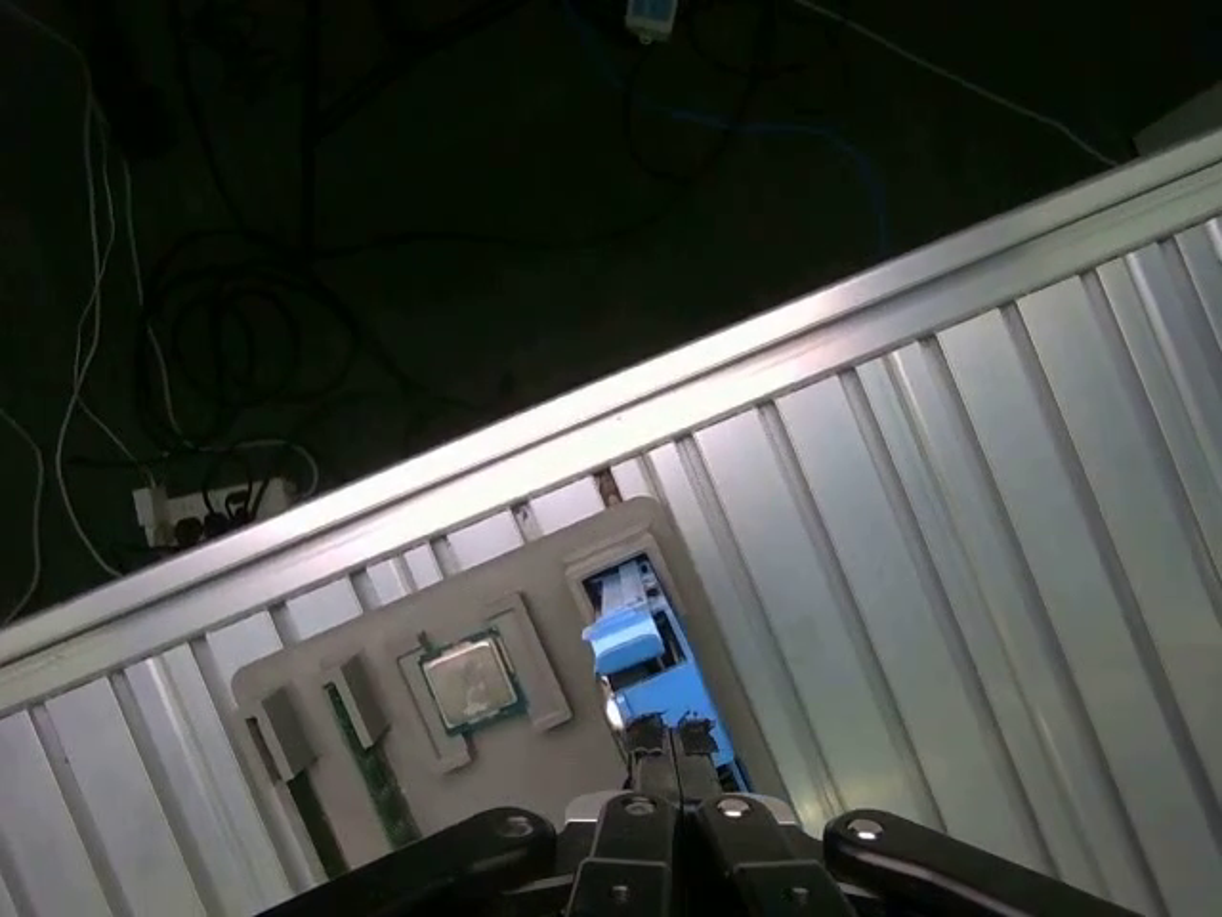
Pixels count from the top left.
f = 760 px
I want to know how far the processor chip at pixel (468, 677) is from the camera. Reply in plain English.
Looks like 31.8 cm.
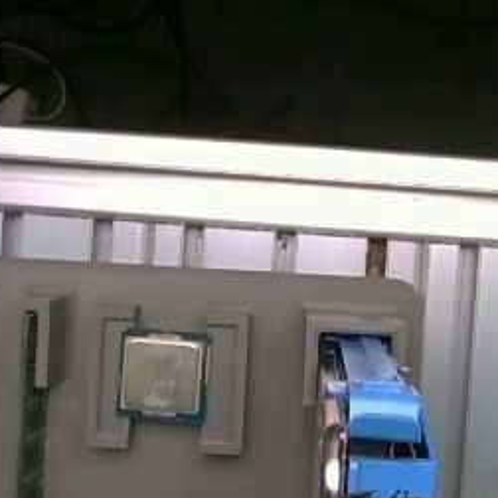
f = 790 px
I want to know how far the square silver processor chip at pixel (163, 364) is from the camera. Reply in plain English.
Looks like 31.7 cm.
